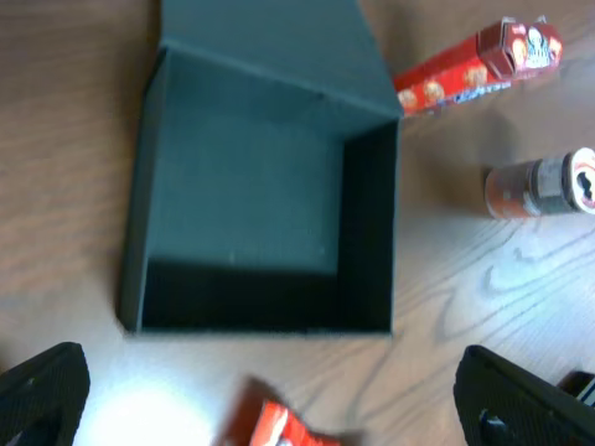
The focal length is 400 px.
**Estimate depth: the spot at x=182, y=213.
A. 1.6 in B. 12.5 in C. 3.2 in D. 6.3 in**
B

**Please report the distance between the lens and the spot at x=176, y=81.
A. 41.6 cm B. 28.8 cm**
B

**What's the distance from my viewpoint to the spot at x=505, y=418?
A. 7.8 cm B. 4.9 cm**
A

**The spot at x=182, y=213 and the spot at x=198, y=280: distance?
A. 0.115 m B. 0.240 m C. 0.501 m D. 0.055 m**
D

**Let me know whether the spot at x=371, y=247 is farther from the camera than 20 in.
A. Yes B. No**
B

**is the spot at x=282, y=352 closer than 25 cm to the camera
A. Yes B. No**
B

